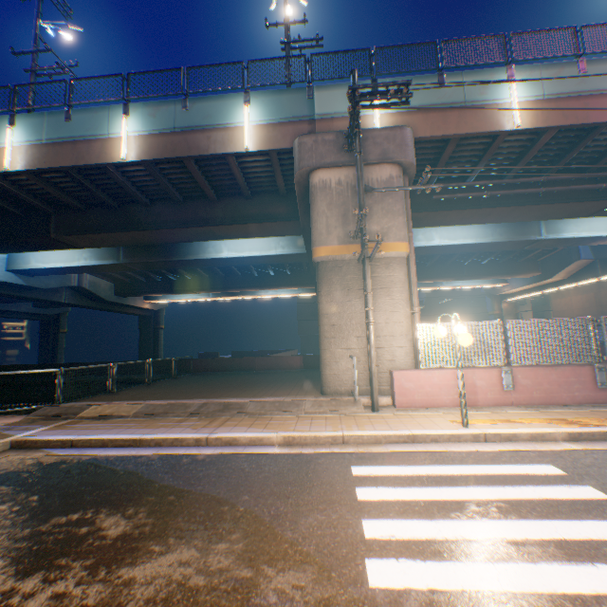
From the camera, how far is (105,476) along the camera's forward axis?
5031mm

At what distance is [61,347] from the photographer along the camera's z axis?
1727 inches

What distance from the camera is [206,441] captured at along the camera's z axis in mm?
6344

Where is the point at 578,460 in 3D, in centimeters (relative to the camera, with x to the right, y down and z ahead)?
(451, 258, 499)

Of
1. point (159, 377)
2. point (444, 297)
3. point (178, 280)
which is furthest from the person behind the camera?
point (444, 297)

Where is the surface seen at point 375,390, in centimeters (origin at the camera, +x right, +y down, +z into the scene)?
(188, 228, 796)

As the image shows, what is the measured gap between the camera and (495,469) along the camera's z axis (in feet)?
15.6

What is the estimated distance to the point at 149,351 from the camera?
137ft

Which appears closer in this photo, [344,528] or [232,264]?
[344,528]

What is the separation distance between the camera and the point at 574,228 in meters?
19.2

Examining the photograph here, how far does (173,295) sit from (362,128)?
3283 cm

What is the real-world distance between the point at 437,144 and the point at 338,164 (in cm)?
476

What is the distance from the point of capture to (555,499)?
3.84 metres

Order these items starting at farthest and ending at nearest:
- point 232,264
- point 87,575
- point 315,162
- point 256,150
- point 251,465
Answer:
point 232,264
point 256,150
point 315,162
point 251,465
point 87,575

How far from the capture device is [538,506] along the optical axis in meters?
3.69

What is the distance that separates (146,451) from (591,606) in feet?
21.7

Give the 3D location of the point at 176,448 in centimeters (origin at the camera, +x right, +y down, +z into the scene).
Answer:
(-262, 299, 627)

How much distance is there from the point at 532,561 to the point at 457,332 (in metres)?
4.31

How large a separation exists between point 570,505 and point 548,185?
15.6m

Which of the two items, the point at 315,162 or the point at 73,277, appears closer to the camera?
the point at 315,162

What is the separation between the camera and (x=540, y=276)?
29.7 m

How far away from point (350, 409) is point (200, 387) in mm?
7266

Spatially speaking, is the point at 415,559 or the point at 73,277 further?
the point at 73,277
